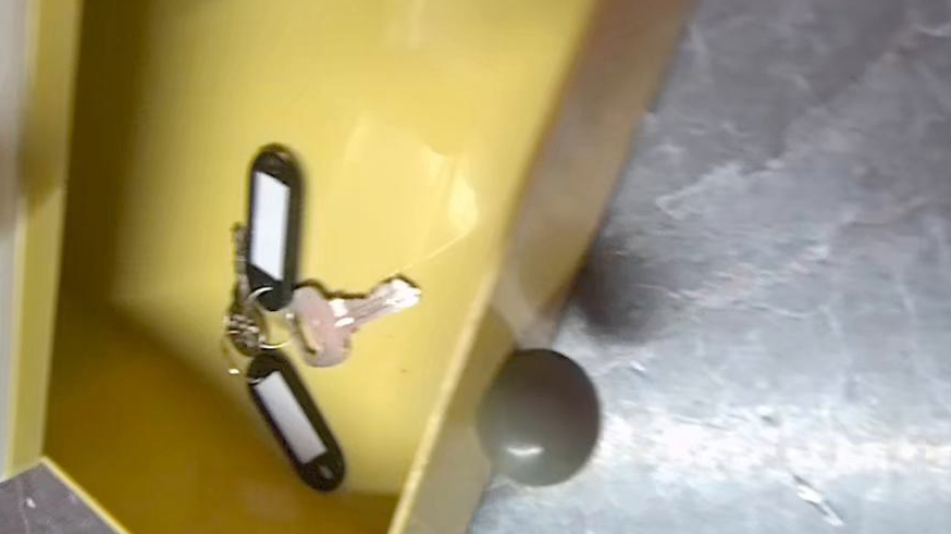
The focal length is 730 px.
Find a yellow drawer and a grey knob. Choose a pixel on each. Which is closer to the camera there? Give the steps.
Yellow drawer: pixel (312, 12), depth ≈ 20.0 cm
Grey knob: pixel (533, 417), depth ≈ 15.4 cm
Comparison: 15.4 < 20.0
Answer: grey knob
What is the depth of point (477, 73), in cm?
18.3
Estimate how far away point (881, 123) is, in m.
0.146
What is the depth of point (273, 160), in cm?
22.0
